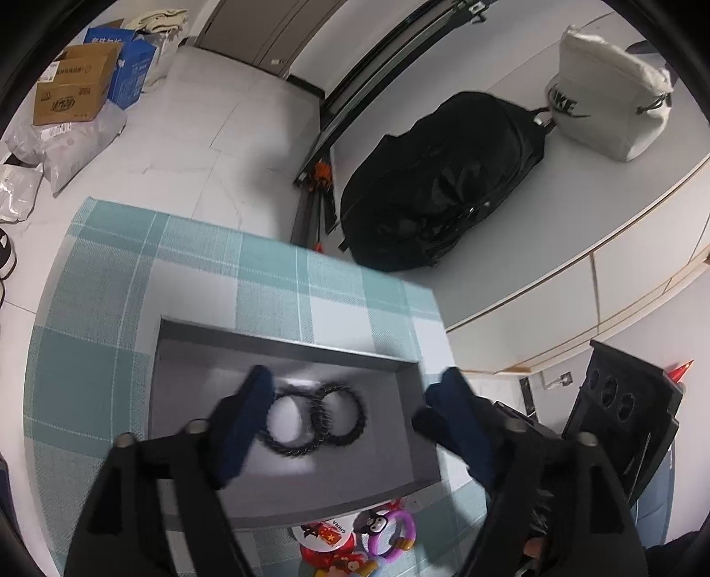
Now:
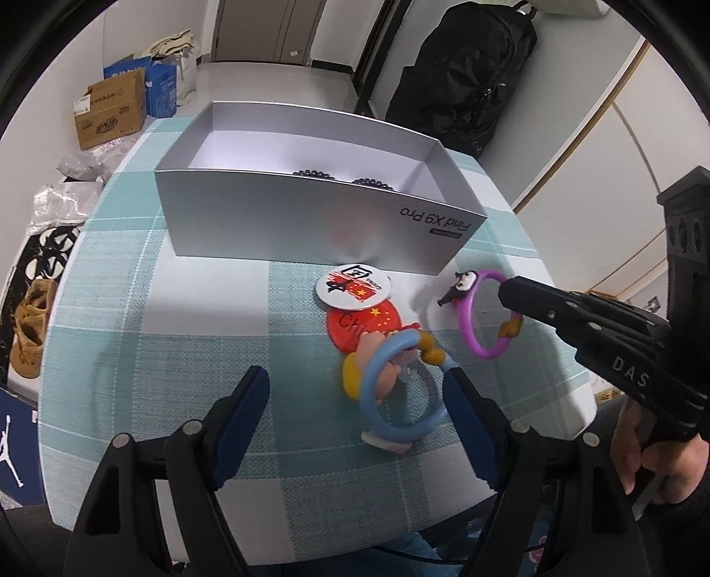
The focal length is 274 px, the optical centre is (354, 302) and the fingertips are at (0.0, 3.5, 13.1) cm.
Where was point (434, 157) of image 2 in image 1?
[405, 371]
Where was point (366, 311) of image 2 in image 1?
[334, 552]
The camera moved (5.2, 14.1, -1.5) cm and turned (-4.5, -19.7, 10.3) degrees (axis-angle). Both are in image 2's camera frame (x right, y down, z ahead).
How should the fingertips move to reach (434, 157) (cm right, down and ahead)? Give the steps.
In image 1: (405, 371)
Lens distortion: too large to triangulate
Depth by eye ≈ 19.3 cm
Right of the camera ≈ 6.5 cm
Down from the camera ≈ -11.8 cm
Offset = (right, down, depth) - fingertips = (6.5, -11.8, 19.3) - (0.0, 3.5, 13.1) = (6.5, -15.3, 6.2) cm
Would closing now pinch that exact spot? no
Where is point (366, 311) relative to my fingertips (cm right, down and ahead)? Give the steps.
In image 1: (334, 552)
Lens distortion: too large to triangulate
Depth by eye ≈ 15.2 cm
Right of the camera = (x - centre x) · depth / focal length = (366 - 354) · 15.2 / 274 = 0.7 cm
Down from the camera = (y - centre y) · depth / focal length = (311 - 302) · 15.2 / 274 = 0.5 cm
Offset = (right, down, depth) - fingertips = (0.7, 0.5, 15.2) - (0.0, 3.5, 13.1) = (0.7, -3.0, 2.1) cm
Would closing now pinch that exact spot? no
